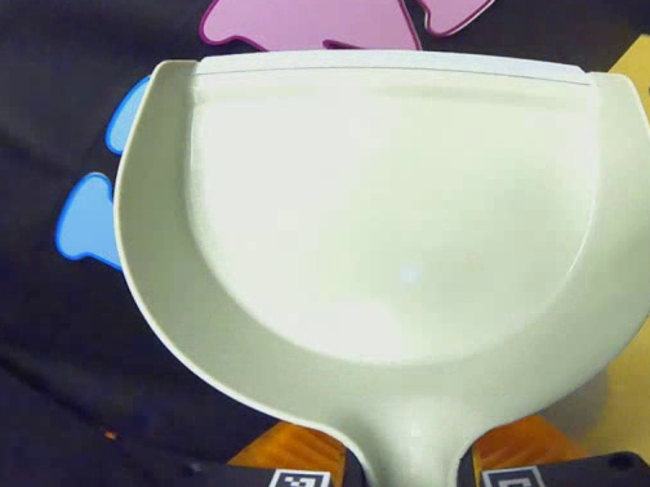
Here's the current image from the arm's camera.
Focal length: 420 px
At what distance from the camera does the white dustpan seen at (401, 208) appear? About 13.7 centimetres
does the point at (522, 429) sit further than 4 centimetres away from the lens
(Y/N) Y
Estimate depth: the point at (401, 312). About 13.6 centimetres
What's the distance to the point at (361, 254) from the camera position? About 13.8 centimetres
Looking at this photo, is the point at (337, 425) or the point at (258, 312) farther from where the picture was taken? The point at (258, 312)
Is the point at (516, 308) out past 20 centimetres from the camera? (Y/N) N
